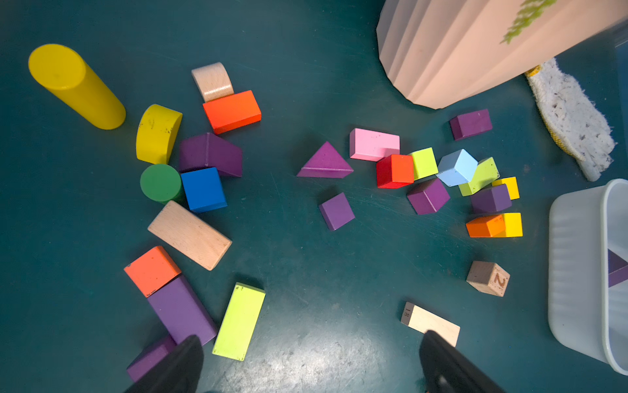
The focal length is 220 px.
Prompt: Would a line sliding down from the top of the photo reach the cube at column 201, row 182 before the purple brick at column 182, row 313?
Response: yes

Prompt: If someone blew on the cube at column 201, row 182 from the side facing the middle of the photo, which way would it drift in the image, left or right?
Response: left

